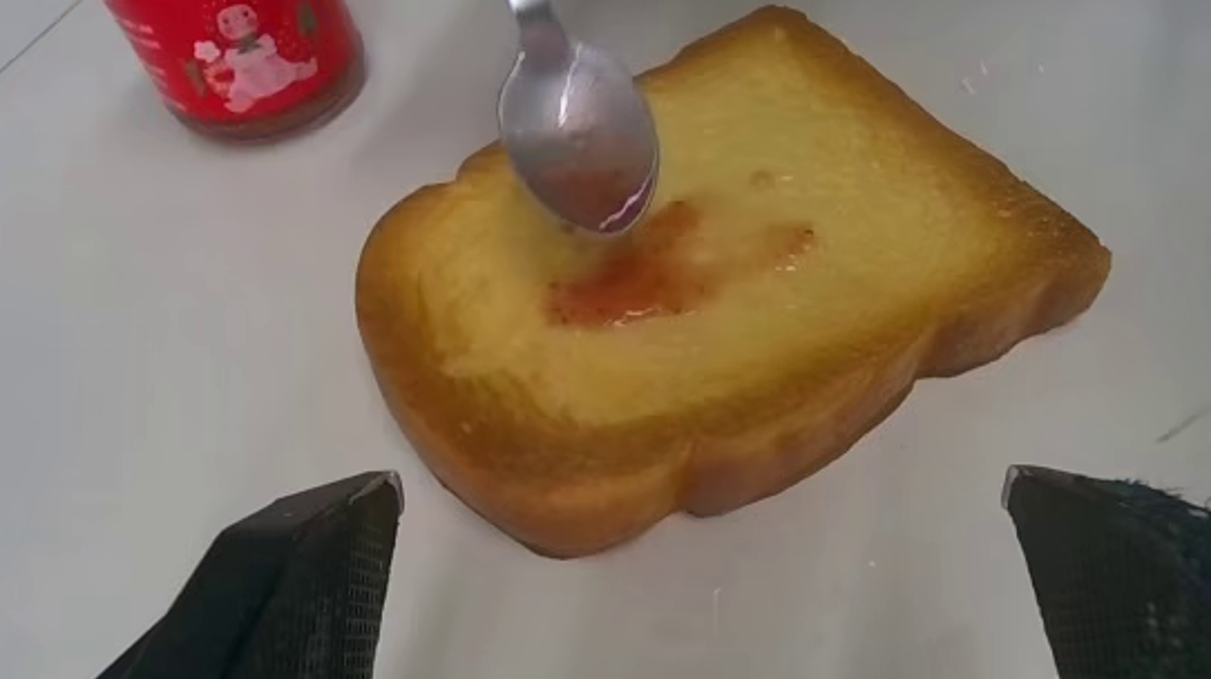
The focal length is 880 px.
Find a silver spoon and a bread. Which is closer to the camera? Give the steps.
Silver spoon: at (575, 119), depth ≈ 15.3 cm
Bread: at (834, 253), depth ≈ 17.6 cm
Compare the depths: 15.3 < 17.6
Answer: silver spoon
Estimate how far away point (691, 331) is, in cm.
16.8
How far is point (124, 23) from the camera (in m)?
0.22
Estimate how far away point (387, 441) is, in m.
0.19
